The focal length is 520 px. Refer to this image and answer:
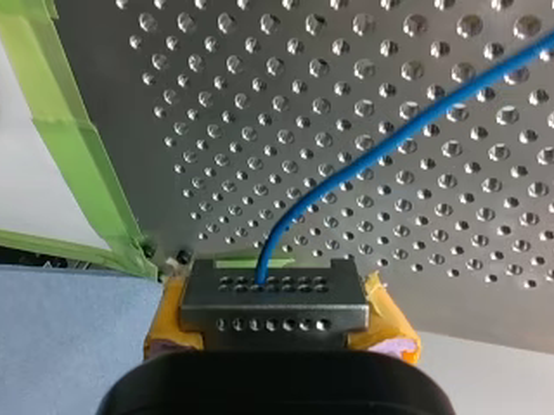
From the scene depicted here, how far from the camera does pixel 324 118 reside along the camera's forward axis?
25.9 cm

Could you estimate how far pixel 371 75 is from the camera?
0.237 m

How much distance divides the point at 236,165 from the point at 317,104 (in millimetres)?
66

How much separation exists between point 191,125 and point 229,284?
18.7 cm

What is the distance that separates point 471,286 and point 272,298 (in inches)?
9.44

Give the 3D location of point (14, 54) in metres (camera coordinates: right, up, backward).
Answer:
(-0.146, 0.085, -0.290)

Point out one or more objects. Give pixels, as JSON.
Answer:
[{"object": "blue cable", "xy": [414, 125]}]

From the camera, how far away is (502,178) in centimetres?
25.6

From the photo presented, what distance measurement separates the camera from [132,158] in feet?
1.061

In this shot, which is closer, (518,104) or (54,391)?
(518,104)

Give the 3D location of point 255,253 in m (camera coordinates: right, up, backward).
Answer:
(-0.015, -0.031, -0.355)

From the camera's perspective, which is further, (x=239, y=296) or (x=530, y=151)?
(x=530, y=151)

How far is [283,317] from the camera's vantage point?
0.357 ft

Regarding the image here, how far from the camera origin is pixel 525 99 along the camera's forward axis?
223 mm

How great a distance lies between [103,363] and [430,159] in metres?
0.398

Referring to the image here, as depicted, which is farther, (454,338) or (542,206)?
(454,338)

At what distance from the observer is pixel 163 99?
0.281 metres

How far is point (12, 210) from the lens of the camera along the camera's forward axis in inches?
16.44
